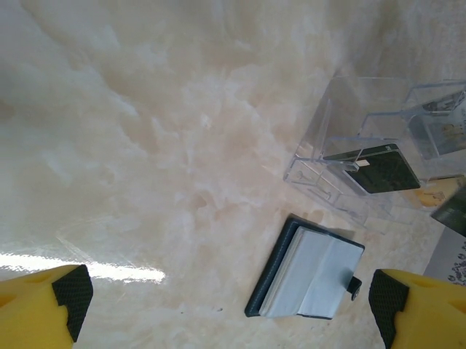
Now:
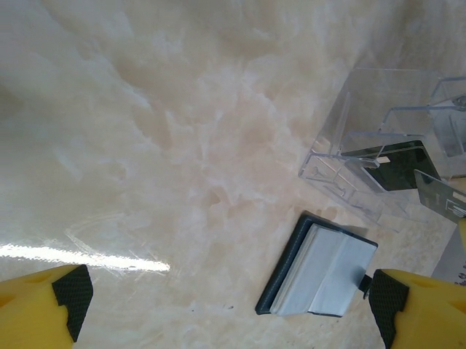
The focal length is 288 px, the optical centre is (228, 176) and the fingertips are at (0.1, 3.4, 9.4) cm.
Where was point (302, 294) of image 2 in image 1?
[291, 296]
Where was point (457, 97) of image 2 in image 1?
[428, 103]
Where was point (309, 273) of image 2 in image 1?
[297, 275]
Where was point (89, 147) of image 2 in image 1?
[78, 153]
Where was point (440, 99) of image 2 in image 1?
[412, 104]
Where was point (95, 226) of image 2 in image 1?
[85, 228]
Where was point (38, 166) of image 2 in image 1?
[28, 171]
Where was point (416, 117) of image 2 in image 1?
[391, 122]
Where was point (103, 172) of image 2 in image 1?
[92, 176]
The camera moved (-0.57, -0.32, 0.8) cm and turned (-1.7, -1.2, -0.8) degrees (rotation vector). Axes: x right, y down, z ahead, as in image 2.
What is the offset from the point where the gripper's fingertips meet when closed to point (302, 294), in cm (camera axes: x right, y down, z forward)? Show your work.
Same point in image 1: (291, 296)
Lens distortion: small
Corrected for the turn = (291, 296) rotated by (1.7, 1.2, 0.8) degrees = (295, 288)
Shift in x = 295 - 302 = -7 px, too small to triangulate
Depth by eye ≈ 29.2 cm
Right of the camera ≈ 7.7 cm
Down from the camera ≈ 12.1 cm
Offset = (right, down, depth) - fingertips = (7.7, 12.1, 29.2) - (0.1, 3.4, 9.4) = (7.6, 8.7, 19.8) cm
Would closing now pinch that exact spot? no
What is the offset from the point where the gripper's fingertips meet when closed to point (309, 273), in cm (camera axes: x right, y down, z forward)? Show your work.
Same point in image 1: (297, 275)
Lens distortion: small
Corrected for the turn = (297, 275) rotated by (1.7, 1.2, 0.8) degrees = (301, 267)
Shift in x = 301 - 309 = -8 px, too small to triangulate
Depth by eye ≈ 28.5 cm
Right of the camera = (x - centre x) * depth / focal length = (309 - 228) * 28.5 / 288 = 8.0 cm
Down from the camera = (y - centre y) * depth / focal length = (273 - 176) * 28.5 / 288 = 9.6 cm
Offset = (right, down, depth) - fingertips = (8.0, 9.6, 28.5) - (0.1, 3.4, 9.4) = (7.9, 6.2, 19.1) cm
Would closing now pinch that exact spot? no
